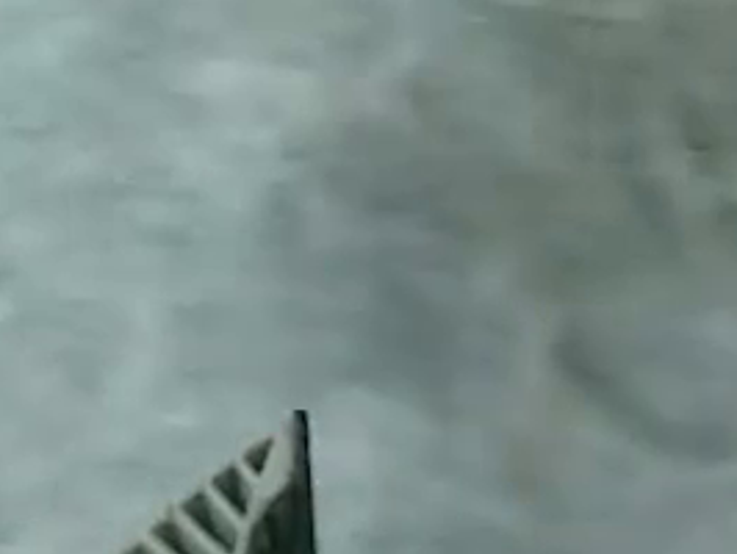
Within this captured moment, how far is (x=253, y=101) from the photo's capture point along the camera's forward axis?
7.48 inches

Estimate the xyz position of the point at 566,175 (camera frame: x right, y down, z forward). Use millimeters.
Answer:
(31, -16, 193)

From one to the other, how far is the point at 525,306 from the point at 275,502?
0.08 metres

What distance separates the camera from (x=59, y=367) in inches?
7.39

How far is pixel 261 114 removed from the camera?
190 millimetres

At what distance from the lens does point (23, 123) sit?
18.8 centimetres

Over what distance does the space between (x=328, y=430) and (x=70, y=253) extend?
0.05m

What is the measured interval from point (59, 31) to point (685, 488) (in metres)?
0.12

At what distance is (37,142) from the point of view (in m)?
0.19

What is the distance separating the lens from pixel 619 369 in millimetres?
193

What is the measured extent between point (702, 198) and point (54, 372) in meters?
0.10

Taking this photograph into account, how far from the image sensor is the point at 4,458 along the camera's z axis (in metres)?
0.19

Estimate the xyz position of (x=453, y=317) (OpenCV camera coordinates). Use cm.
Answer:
(1.3, 0.6, 18.9)

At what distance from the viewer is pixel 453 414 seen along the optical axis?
0.19 metres

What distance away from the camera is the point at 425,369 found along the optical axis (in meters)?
0.19

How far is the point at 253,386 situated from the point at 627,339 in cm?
5.8

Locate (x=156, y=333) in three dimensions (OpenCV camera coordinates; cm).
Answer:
(-3.1, 0.9, 18.8)
